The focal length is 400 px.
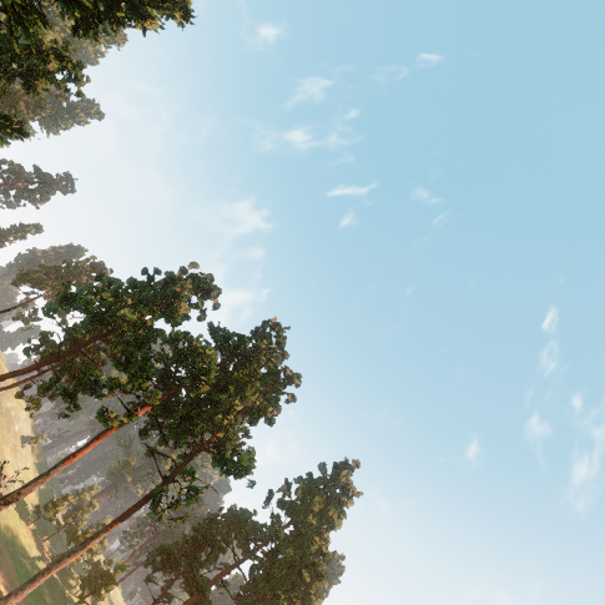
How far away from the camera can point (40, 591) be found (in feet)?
150

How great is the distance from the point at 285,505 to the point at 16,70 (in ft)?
183

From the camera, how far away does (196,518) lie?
253ft

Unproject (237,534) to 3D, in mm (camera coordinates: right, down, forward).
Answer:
(-9000, 32305, 53348)

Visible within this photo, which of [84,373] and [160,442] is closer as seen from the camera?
[84,373]

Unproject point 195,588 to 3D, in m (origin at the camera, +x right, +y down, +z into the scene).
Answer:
(-13.03, 34.80, 46.42)

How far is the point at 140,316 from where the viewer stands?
37157mm

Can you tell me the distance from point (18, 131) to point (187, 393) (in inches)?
1051

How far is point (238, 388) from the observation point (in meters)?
47.8

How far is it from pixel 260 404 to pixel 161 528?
4320 centimetres

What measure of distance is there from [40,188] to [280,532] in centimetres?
6938

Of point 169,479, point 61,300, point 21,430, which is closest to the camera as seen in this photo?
point 61,300

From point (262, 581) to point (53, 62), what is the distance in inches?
2305

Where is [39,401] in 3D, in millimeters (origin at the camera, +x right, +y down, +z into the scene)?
(-30848, 11791, 46521)

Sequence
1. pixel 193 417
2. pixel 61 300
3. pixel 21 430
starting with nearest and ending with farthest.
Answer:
1. pixel 61 300
2. pixel 193 417
3. pixel 21 430

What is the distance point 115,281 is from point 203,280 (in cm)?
878

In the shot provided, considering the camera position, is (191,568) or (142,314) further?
(191,568)

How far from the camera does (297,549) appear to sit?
51660 mm

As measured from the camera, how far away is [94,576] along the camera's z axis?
51.1m

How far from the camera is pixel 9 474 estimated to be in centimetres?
5618

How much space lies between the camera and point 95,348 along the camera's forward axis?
157 feet

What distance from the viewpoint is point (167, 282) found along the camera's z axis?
138 feet

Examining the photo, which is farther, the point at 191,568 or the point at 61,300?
the point at 191,568
